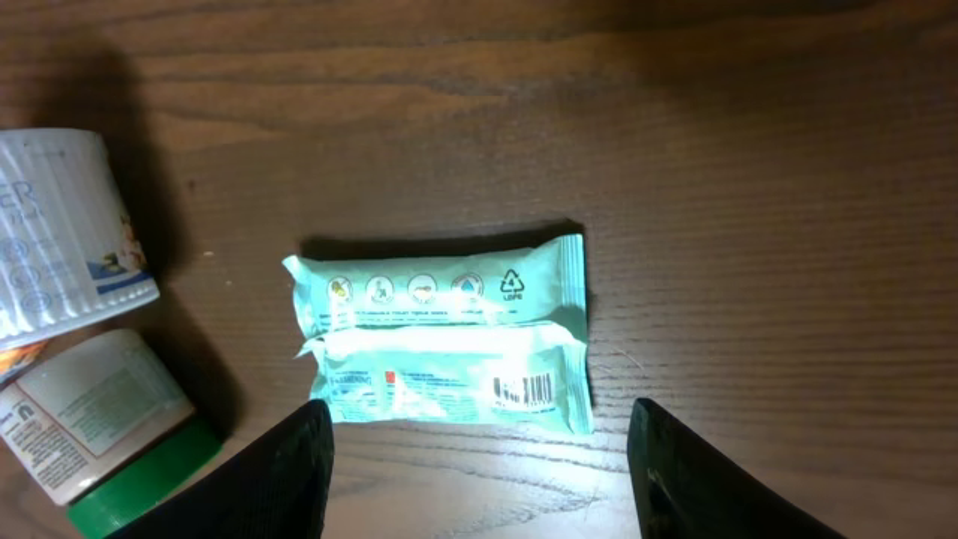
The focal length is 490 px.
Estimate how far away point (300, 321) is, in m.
0.228
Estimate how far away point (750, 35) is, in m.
0.169
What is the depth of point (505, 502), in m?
0.238
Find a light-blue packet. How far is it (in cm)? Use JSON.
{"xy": [443, 334], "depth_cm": 20.2}
